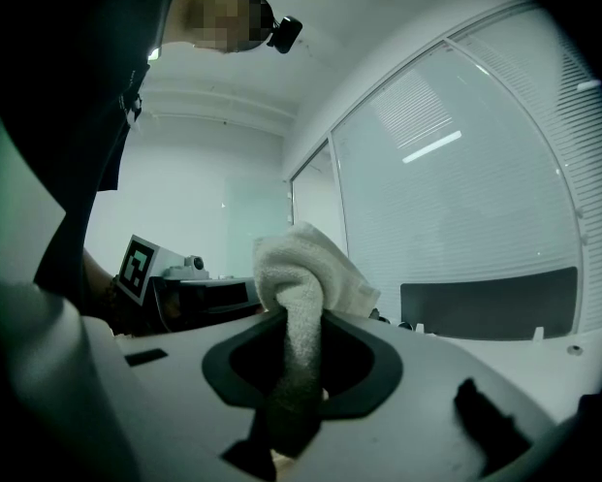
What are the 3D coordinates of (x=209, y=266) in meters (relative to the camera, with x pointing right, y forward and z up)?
(-1.084, 1.568, -0.300)

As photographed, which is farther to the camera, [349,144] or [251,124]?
[251,124]

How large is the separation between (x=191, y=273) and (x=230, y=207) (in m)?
1.886

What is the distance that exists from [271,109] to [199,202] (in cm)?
197.6

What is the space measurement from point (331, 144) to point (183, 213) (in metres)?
1.890

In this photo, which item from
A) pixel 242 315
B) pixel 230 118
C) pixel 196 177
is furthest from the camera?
pixel 230 118

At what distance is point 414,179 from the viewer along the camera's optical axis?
2.028 feet

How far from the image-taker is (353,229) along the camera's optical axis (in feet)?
3.265

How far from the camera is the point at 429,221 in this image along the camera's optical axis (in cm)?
55.9

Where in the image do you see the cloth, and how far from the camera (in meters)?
(306, 264), 0.102 meters

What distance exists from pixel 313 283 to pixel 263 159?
2.526 meters

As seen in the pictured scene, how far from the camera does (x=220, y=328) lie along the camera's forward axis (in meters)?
0.067

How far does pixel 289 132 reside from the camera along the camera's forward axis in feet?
7.098

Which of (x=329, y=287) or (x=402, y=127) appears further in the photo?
(x=402, y=127)

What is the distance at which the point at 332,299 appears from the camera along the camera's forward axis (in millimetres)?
104

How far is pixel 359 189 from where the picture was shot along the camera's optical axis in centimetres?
95.4

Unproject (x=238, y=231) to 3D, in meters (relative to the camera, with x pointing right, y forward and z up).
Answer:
(-0.788, 1.773, 0.123)

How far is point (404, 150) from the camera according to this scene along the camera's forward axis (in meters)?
0.646
